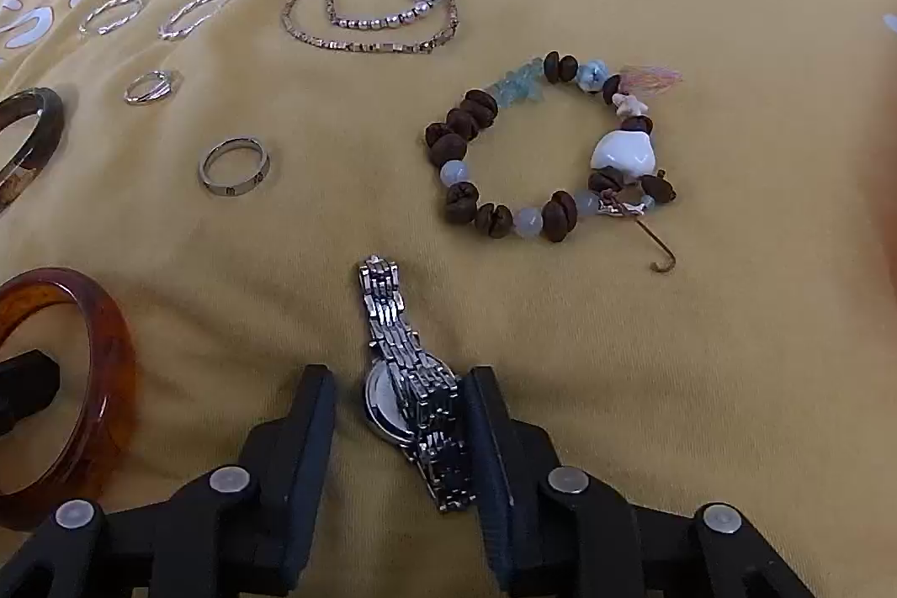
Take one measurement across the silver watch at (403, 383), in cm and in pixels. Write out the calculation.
True span ≈ 1.8 cm
Opposite edges: (364, 390), (454, 376)
Apparent span = √((454 - 364)² + (390 - 376)²) = 91 px
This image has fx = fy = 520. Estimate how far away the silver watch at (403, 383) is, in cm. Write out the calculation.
Distance from the camera = focal length · true span / apparent span = 520 · 1.8 / 91 = 10.3 cm
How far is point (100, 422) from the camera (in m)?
0.098
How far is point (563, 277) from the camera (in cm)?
11.3
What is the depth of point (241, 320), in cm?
11.7
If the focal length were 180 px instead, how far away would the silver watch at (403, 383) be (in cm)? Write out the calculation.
Distance from the camera = focal length · true span / apparent span = 180 · 1.8 / 91 = 3.6 cm
